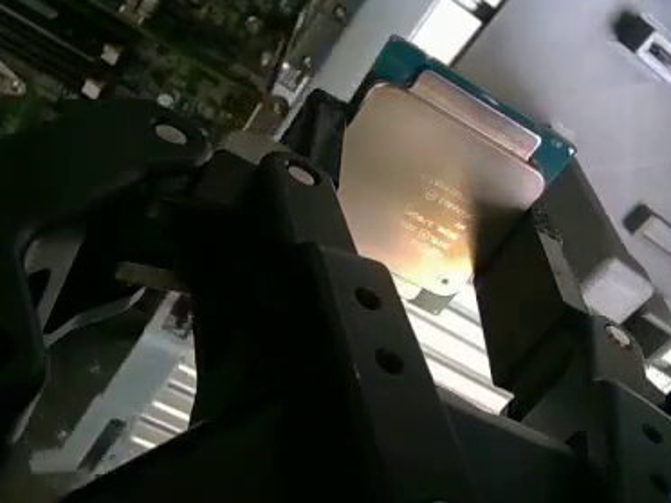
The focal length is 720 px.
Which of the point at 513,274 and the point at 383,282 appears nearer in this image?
the point at 383,282

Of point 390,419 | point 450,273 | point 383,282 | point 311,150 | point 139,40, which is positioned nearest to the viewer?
point 390,419

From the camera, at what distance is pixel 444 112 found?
0.443 feet

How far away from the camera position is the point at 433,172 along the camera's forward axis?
5.50 inches

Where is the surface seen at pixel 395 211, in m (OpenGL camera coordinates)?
(0.012, 0.008, -0.144)

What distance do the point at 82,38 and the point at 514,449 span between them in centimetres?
32.0

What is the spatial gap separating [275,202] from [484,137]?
0.175 feet

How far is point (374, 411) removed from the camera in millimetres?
71

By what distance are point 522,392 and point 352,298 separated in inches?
2.07

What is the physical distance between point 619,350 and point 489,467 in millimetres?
44

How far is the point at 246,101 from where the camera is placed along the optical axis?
36.5 centimetres

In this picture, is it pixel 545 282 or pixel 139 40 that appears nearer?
pixel 545 282

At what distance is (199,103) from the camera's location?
36.6 centimetres

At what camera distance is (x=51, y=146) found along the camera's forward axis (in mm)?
93

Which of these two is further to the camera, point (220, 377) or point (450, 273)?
point (450, 273)

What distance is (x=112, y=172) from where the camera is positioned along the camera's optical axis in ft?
0.309

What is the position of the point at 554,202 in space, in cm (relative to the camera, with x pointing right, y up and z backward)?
(10.4, 2.3, -32.9)

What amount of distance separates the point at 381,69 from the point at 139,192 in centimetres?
5.6

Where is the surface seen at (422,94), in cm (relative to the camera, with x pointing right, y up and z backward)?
(1.7, 3.0, -13.3)

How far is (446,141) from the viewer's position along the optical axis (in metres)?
0.137

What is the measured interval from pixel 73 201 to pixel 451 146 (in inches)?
2.96

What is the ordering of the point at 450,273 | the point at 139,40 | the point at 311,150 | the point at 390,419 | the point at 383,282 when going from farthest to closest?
1. the point at 139,40
2. the point at 450,273
3. the point at 311,150
4. the point at 383,282
5. the point at 390,419

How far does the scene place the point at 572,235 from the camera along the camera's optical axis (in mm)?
298
